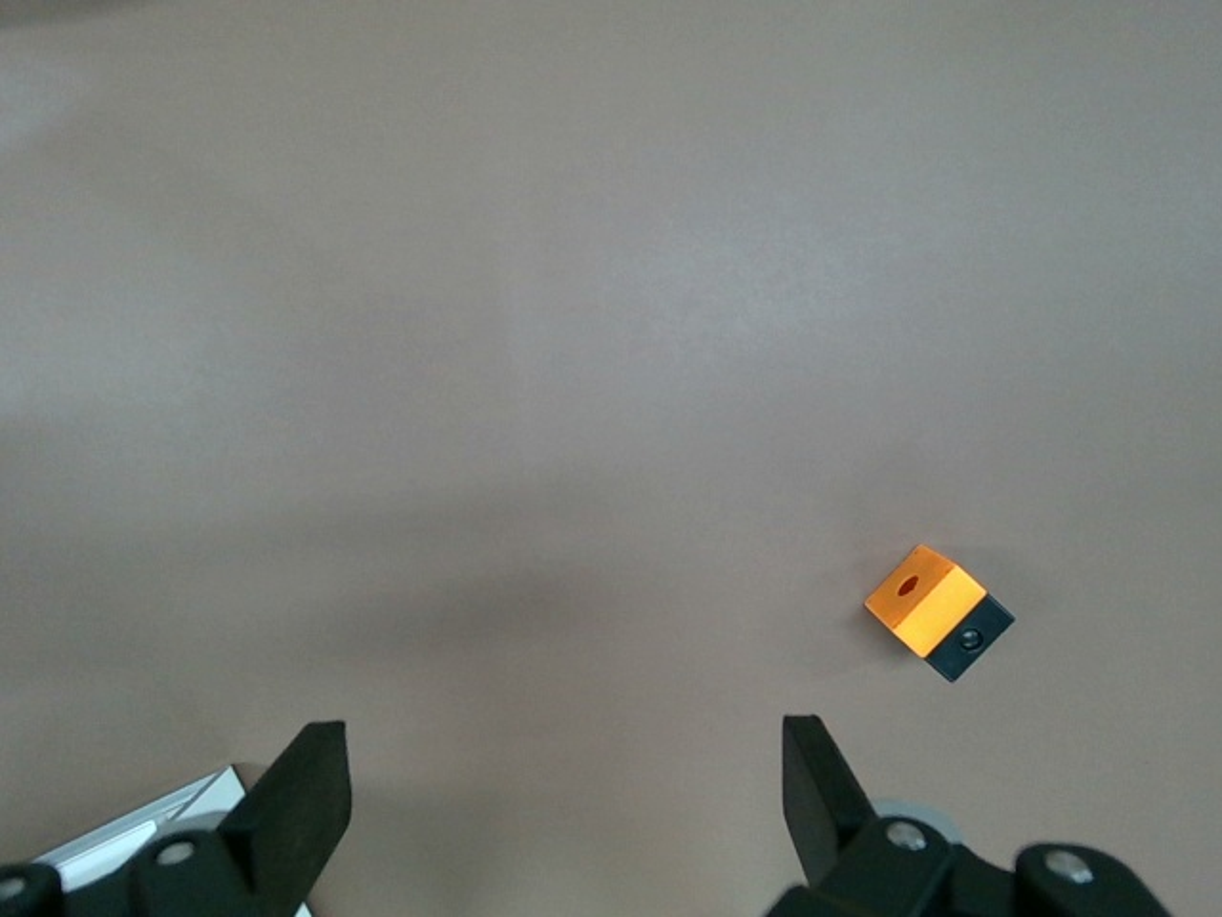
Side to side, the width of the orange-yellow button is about 6.8 centimetres.
